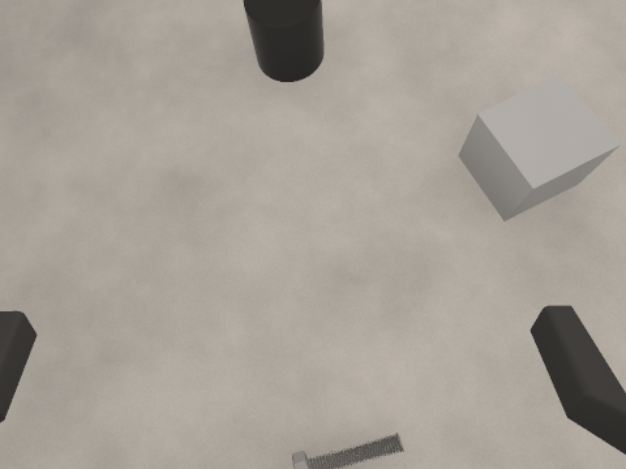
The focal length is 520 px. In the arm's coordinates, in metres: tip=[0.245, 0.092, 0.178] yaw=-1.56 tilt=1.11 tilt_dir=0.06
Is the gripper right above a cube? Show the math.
Cube: pixel (535, 146)
Spot straight below the gripper: (313, 366)
Gap right in the image: about 0.095 m
Gap up in the image: about 0.084 m
Image right, in the arm's axes = (cos(yaw), sin(yaw)) = (cos(-1.56), sin(-1.56)) = (0.011, -1.000)
Image up, in the arm's axes = (-sin(yaw), cos(yaw)) = (1.000, 0.011)
Move = gap right * image right + gap up * image up = 0.095 * (0.011, -1.000) + 0.084 * (1.000, 0.011) = (0.085, -0.094) m
New position = tip + move = (0.245, 0.092) + (0.085, -0.094) = (0.330, -0.002) m
Distance to move = sqrt(0.085^2 + (-0.094)^2) = 0.127 m
Lined up (within 0.02 m)? 0.127 >= 0.02, so no
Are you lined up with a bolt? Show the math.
Bolt: pixel (350, 455)
Spot straight below the gripper: (313, 366)
Gap right in the image: about 0.014 m
Gap up in the image: about -0.036 m
Image right, in the arm's axes = (cos(yaw), sin(yaw)) = (cos(-1.56), sin(-1.56)) = (0.011, -1.000)
Image up, in the arm's axes = (-sin(yaw), cos(yaw)) = (1.000, 0.011)
Move = gap right * image right + gap up * image up = 0.014 * (0.011, -1.000) + (-0.036) * (1.000, 0.011) = (-0.036, -0.014) m
New position = tip + move = (0.245, 0.092) + (-0.036, -0.014) = (0.209, 0.078) m
Distance to move = sqrt((-0.036)^2 + (-0.014)^2) = 0.039 m
Lined up (within 0.02 m)? 0.039 >= 0.02, so no
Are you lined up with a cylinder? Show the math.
Cylinder: pixel (286, 37)
Spot straight below the gripper: (313, 366)
Gap right in the image: about -0.006 m
Gap up in the image: about 0.151 m
Image right, in the arm's axes = (cos(yaw), sin(yaw)) = (cos(-1.56), sin(-1.56)) = (0.011, -1.000)
Image up, in the arm's axes = (-sin(yaw), cos(yaw)) = (1.000, 0.011)
Move = gap right * image right + gap up * image up = -0.006 * (0.011, -1.000) + 0.151 * (1.000, 0.011) = (0.151, 0.008) m
New position = tip + move = (0.245, 0.092) + (0.151, 0.008) = (0.396, 0.100) m
Distance to move = sqrt(0.151^2 + 0.008^2) = 0.151 m
Lined up (within 0.02 m)? 0.151 >= 0.02, so no
